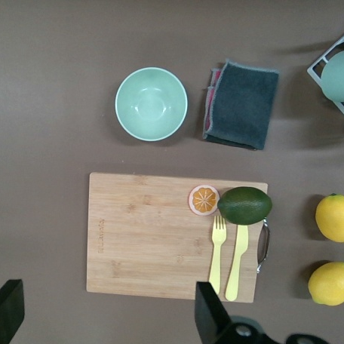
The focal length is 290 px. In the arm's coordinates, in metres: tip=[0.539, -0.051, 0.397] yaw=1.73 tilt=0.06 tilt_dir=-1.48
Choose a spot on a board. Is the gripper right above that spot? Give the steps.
Board: at (152, 234)
Spot straight below the gripper: (135, 191)
Gap right in the image ~ 0.031 m
Gap up in the image ~ -0.084 m
Image right, in the arm's axes = (cos(yaw), sin(yaw)) = (cos(1.73), sin(1.73)) = (-0.159, 0.987)
Image up, in the arm's axes = (-sin(yaw), cos(yaw)) = (-0.987, -0.159)
Move = gap right * image right + gap up * image up = 0.031 * (-0.159, 0.987) + (-0.084) * (-0.987, -0.159) = (0.078, 0.044) m
Goal = tip + move = (0.539, -0.051) + (0.078, 0.044) = (0.617, -0.007) m
Distance to move = sqrt(0.078**2 + 0.044**2) = 0.090 m
Lined up (within 0.02 m)? 0.090 >= 0.02, so no
